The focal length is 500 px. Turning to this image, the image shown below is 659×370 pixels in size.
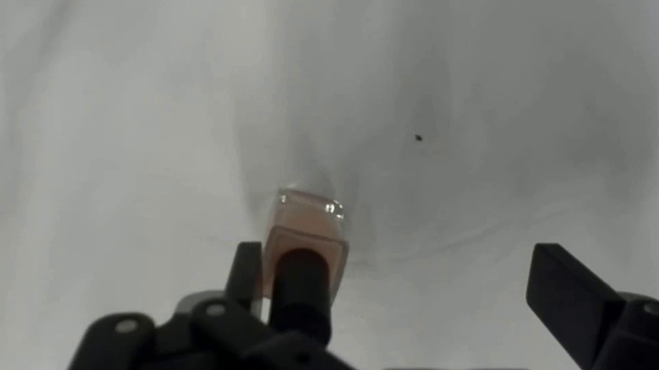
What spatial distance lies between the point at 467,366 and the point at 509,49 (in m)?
0.14

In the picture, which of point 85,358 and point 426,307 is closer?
point 85,358

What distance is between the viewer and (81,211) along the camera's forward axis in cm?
20.2

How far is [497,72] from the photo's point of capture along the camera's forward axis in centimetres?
19.3

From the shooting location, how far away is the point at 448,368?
0.762ft

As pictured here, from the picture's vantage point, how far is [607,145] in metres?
0.20

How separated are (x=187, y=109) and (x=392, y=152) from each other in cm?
8.1

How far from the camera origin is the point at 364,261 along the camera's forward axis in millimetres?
214

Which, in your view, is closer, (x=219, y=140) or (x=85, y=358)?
(x=85, y=358)

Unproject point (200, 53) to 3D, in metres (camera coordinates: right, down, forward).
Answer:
(-0.048, -0.049, 0.185)

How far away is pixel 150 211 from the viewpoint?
0.667 ft

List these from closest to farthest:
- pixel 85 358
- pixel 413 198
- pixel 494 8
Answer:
1. pixel 85 358
2. pixel 494 8
3. pixel 413 198

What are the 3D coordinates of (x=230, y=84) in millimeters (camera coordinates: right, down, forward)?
(-38, -38, 189)

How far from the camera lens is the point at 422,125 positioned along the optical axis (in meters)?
0.20

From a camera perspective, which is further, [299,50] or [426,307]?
[426,307]

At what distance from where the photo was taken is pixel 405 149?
200mm

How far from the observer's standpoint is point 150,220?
204mm

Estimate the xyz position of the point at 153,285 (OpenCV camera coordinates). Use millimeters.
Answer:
(-76, 44, 214)

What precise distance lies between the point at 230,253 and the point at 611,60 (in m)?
0.17

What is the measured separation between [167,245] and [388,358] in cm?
11.1

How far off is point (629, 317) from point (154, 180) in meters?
0.16

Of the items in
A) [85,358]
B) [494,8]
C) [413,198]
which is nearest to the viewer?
[85,358]

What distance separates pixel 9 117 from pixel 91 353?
13.5cm
